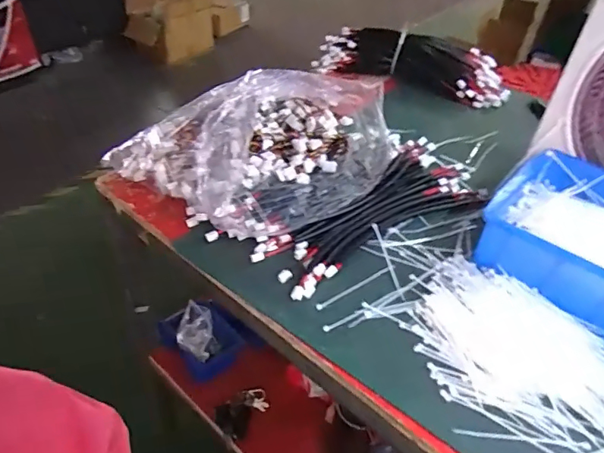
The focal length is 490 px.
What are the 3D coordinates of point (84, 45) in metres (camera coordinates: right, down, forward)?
(-1.139, -0.946, 2.466)

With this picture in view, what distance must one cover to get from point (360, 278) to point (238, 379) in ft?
1.418

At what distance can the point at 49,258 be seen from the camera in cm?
149.2

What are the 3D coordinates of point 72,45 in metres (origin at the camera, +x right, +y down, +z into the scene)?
(-1.187, -0.937, 2.430)

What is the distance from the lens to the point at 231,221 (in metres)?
0.605

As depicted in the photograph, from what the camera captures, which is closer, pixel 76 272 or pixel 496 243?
pixel 496 243

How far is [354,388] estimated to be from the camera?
0.485 meters

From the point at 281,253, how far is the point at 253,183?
113 mm

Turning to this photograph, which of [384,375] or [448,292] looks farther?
[448,292]

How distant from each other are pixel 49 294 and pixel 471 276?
1.333m

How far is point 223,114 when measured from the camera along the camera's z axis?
0.607 metres

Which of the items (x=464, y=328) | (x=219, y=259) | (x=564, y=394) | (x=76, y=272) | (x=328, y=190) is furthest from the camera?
(x=76, y=272)

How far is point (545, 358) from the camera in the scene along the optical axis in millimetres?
499

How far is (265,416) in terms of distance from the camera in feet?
2.905

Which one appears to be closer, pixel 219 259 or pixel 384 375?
pixel 384 375

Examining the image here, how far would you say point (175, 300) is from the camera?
0.897m

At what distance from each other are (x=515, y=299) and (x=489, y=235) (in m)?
0.075

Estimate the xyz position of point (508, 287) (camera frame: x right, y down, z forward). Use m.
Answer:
(0.230, 0.068, 0.559)

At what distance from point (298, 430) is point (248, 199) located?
47.9 centimetres

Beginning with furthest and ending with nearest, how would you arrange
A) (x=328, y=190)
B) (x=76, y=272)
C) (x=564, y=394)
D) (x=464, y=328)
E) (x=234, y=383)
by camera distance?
(x=76, y=272) > (x=234, y=383) > (x=328, y=190) > (x=464, y=328) > (x=564, y=394)

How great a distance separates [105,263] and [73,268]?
0.111m

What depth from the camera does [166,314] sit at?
914mm

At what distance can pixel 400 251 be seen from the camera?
615mm
